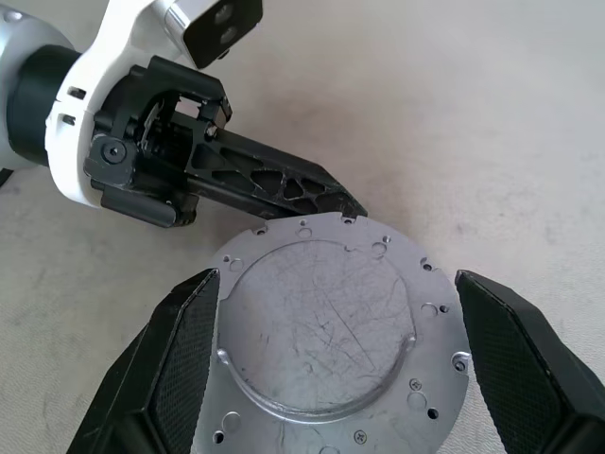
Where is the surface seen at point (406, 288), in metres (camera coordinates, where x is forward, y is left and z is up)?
(0.102, -0.030, -0.017)

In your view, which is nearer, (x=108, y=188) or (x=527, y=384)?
(x=527, y=384)

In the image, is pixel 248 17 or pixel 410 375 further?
pixel 248 17

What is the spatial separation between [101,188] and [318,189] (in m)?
0.062

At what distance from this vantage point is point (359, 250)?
4.28 inches

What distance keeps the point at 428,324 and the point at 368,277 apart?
0.020m

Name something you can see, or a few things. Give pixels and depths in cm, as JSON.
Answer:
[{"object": "closed motor housing", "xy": [334, 326], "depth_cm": 9.7}]

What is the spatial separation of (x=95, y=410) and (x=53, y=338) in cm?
7.5

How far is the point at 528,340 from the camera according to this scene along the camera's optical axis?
0.227ft

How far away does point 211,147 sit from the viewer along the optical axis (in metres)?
0.108

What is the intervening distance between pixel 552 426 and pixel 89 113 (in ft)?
0.402

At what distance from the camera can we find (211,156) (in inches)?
4.25

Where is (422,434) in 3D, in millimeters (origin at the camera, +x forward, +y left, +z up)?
(83, -28, -47)

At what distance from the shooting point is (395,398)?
8.6 centimetres

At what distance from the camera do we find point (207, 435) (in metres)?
0.085

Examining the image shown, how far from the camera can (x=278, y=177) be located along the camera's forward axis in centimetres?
10.5

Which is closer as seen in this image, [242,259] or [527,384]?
[527,384]

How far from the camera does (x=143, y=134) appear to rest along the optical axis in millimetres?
102
